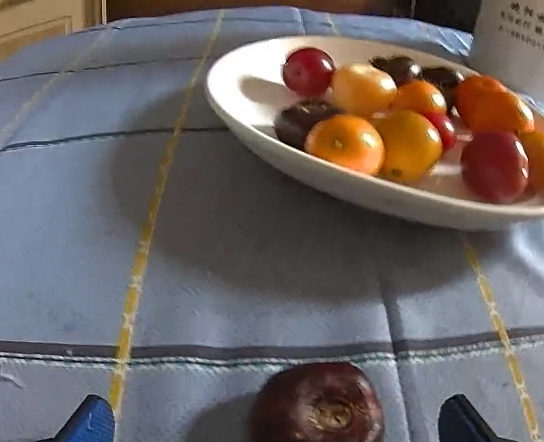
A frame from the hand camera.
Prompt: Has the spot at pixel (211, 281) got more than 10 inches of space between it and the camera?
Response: No

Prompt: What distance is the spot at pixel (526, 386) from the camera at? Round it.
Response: 0.13 metres

